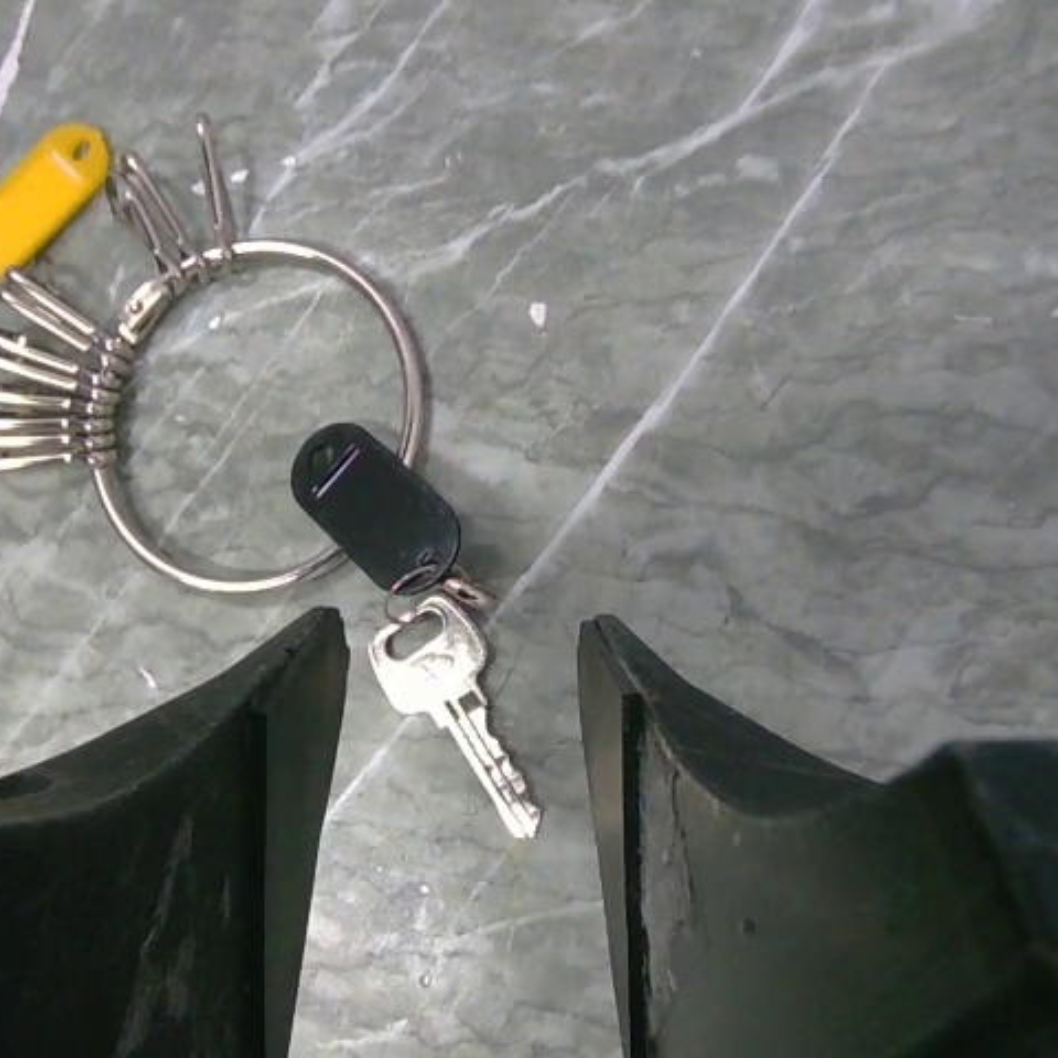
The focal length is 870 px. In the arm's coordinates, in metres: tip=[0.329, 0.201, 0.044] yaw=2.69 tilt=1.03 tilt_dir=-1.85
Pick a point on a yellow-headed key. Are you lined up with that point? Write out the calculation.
Yellow-headed key: at (60, 177)
Going straight down, the gripper lands at: (522, 622)
Gap right in the image ≈ -0.118 m
Gap up in the image ≈ 0.111 m
Image right, in the arm's axes = (cos(yaw), sin(yaw)) = (cos(2.69), sin(2.69)) = (-0.900, 0.436)
Image up, in the arm's axes = (-sin(yaw), cos(yaw)) = (-0.436, -0.900)
Move = gap right * image right + gap up * image up = -0.118 * (-0.900, 0.436) + 0.111 * (-0.436, -0.900) = (0.058, -0.151) m
Goal = tip + move = (0.329, 0.201) + (0.058, -0.151) = (0.387, 0.050) m
Distance to move = sqrt(0.058^2 + (-0.151)^2) = 0.162 m
Lined up (within 0.02 m)? 0.162 >= 0.02, so no
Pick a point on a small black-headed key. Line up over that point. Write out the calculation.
Small black-headed key: at (369, 501)
Going straight down, the gripper lands at: (522, 622)
Gap right in the image ≈ -0.031 m
Gap up in the image ≈ 0.025 m
Image right, in the arm's axes = (cos(yaw), sin(yaw)) = (cos(2.69), sin(2.69)) = (-0.900, 0.436)
Image up, in the arm's axes = (-sin(yaw), cos(yaw)) = (-0.436, -0.900)
Move = gap right * image right + gap up * image up = -0.031 * (-0.900, 0.436) + 0.025 * (-0.436, -0.900) = (0.017, -0.036) m
Goal = tip + move = (0.329, 0.201) + (0.017, -0.036) = (0.346, 0.165) m
Distance to move = sqrt(0.017^2 + (-0.036)^2) = 0.040 m
Lined up before moving (within 0.02 m)? 0.040 >= 0.02, so no
